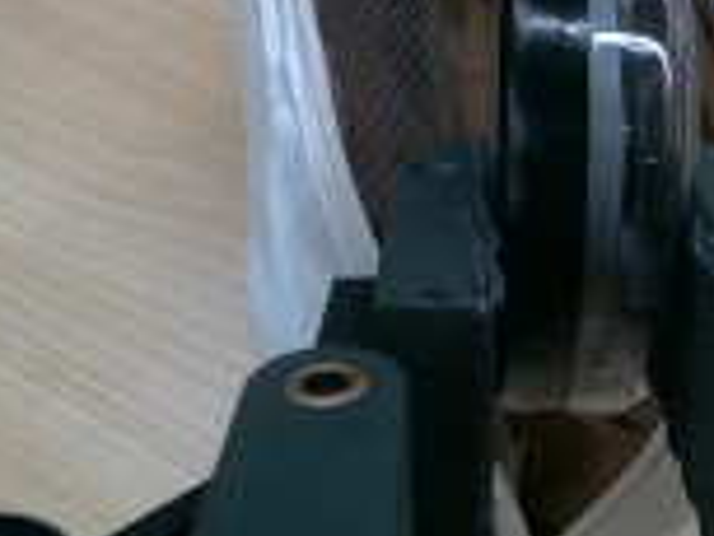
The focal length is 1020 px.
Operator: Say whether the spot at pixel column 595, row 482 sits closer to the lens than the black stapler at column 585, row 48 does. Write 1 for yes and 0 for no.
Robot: 0
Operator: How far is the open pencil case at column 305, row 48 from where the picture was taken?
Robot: About 15.9 cm.
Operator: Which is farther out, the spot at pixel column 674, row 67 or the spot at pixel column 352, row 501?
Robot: The spot at pixel column 674, row 67.
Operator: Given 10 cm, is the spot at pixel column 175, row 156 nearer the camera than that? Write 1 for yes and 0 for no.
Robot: 0
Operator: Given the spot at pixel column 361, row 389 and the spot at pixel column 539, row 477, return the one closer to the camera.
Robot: The spot at pixel column 361, row 389.
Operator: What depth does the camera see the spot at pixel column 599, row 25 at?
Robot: About 8.4 cm.
